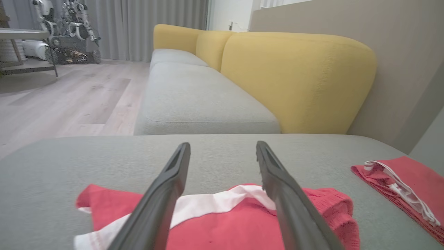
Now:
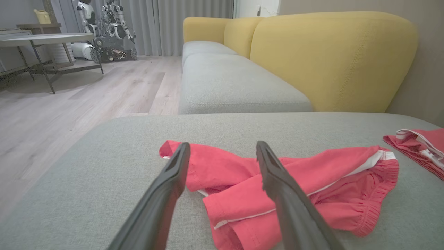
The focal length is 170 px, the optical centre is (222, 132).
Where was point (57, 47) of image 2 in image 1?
[4, 43]
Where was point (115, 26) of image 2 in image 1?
[77, 26]
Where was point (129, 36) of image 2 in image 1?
[93, 38]
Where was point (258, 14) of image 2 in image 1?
[230, 28]
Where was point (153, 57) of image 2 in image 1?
[120, 61]
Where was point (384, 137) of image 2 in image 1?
[352, 168]
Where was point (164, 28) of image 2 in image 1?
[133, 32]
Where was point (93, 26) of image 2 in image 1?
[51, 23]
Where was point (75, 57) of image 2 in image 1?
[26, 56]
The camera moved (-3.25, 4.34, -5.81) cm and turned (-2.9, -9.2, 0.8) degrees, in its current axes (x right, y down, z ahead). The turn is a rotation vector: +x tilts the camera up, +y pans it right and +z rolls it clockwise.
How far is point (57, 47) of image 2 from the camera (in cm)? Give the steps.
In image 1: (4, 43)
Lens distortion: too large to triangulate
Estimated depth ≈ 228.4 cm
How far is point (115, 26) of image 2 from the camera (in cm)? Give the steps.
In image 1: (77, 26)
Lens distortion: too large to triangulate
Estimated depth ≈ 263.9 cm
